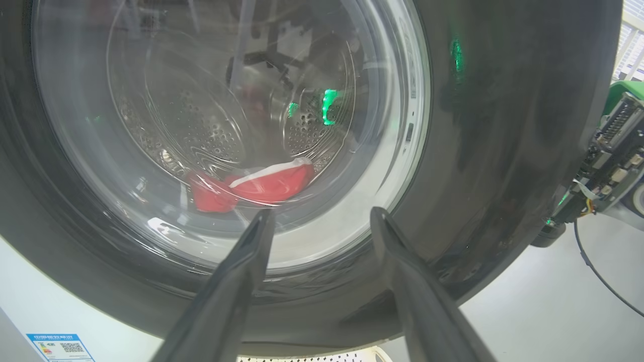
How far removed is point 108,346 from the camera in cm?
34.2

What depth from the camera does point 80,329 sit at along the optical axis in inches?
12.44

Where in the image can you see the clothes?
(267, 186)
